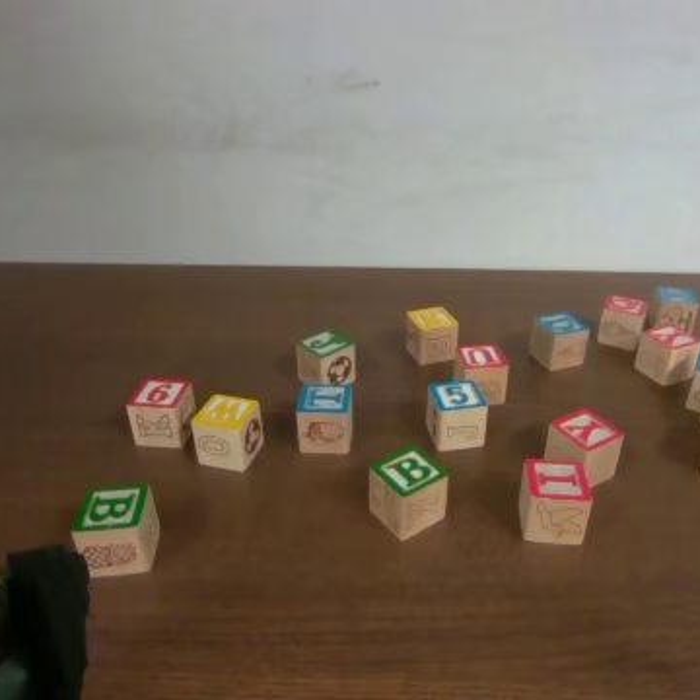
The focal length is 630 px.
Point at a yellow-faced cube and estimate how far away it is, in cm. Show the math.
Pixel: (230, 419)
Endpoints: (228, 395), (228, 467)
Size in pixels = 467 − 395 = 72 px
Physical size ≈ 4.2 cm
Depth = focal length × physical size ÷ size in pixels = 630 × 4.2 ÷ 72 = 36.8 cm
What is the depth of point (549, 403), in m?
0.428
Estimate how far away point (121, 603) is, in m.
0.286
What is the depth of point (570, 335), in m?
0.453
